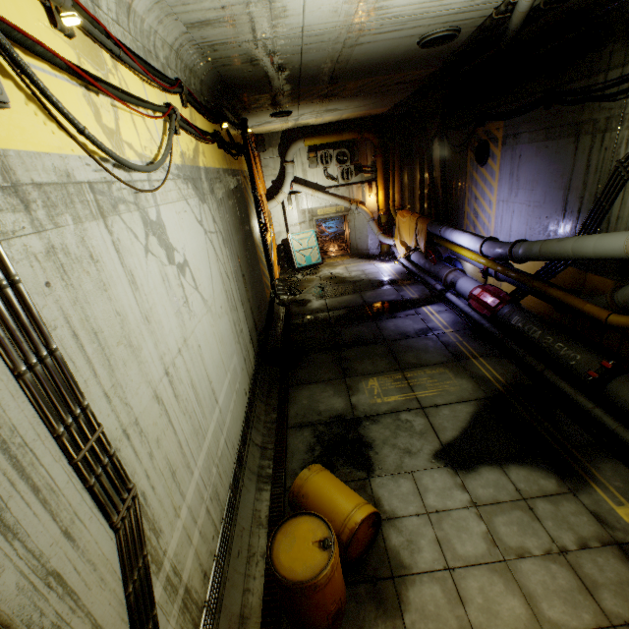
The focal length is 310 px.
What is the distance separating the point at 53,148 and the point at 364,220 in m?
17.0

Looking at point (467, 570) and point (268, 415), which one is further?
point (268, 415)

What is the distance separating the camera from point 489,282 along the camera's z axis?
37.9 feet

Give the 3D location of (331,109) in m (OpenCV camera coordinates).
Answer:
(0.69, -8.24, 12.65)

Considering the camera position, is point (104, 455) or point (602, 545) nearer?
point (104, 455)

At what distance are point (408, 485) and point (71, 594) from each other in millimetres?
4765

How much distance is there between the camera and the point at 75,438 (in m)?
2.01

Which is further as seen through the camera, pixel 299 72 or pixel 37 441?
pixel 299 72

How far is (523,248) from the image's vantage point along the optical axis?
7.74m

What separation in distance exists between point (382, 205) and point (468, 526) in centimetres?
1583

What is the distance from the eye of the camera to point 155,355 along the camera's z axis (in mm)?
3184

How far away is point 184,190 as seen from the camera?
469 cm

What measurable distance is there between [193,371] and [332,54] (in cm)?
695

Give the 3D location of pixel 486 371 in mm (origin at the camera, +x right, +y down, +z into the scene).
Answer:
(4235, 1388, 7723)

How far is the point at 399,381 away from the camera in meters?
7.82

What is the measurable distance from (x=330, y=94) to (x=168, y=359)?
10.3m

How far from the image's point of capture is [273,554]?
3.54m

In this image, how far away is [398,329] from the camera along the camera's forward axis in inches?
402

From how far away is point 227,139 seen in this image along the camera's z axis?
852 centimetres

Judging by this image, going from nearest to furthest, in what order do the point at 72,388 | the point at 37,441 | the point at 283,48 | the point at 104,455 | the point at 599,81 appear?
1. the point at 37,441
2. the point at 72,388
3. the point at 104,455
4. the point at 283,48
5. the point at 599,81

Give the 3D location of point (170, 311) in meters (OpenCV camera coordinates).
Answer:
(-1.67, -0.04, 3.65)

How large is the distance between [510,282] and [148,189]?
9.48m

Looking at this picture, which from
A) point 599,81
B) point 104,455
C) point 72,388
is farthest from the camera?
point 599,81
